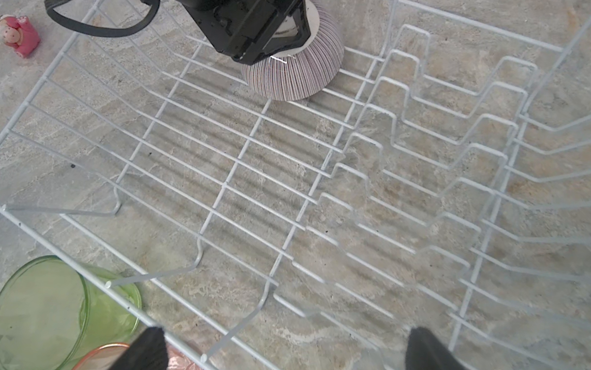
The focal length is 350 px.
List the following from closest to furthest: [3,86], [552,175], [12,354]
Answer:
1. [12,354]
2. [552,175]
3. [3,86]

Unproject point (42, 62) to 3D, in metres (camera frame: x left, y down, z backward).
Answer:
(0.345, -0.157, -0.451)

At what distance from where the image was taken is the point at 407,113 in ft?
1.163

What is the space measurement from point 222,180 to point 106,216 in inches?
5.18

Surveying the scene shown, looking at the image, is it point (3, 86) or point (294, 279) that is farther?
point (3, 86)

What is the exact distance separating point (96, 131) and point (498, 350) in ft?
1.491

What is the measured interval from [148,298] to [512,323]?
324 mm

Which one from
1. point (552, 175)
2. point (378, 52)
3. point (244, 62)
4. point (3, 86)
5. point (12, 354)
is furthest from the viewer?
point (3, 86)

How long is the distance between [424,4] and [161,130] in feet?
1.080

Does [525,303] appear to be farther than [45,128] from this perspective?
No

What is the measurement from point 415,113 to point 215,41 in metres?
0.215

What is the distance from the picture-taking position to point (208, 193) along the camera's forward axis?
367 mm

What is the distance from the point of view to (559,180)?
317 mm

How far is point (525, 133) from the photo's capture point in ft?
1.089

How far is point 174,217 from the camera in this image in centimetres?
36.6

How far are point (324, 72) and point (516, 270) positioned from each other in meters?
0.222

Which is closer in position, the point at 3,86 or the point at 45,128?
the point at 45,128

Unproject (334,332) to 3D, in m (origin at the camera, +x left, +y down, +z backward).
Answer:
(-0.032, 0.118, -0.317)

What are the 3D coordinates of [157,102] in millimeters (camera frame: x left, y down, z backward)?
(166, -93, -406)

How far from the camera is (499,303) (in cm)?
30.2

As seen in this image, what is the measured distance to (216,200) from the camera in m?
0.342

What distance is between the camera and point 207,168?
374 millimetres

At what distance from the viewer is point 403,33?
14.86 inches
